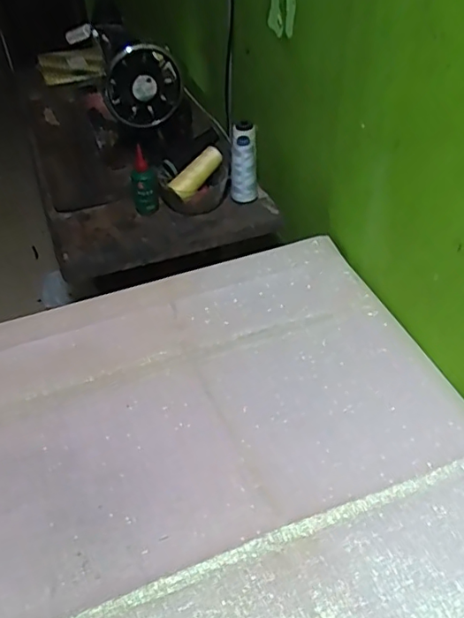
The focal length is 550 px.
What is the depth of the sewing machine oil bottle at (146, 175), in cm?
95.5
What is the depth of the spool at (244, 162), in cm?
97.2
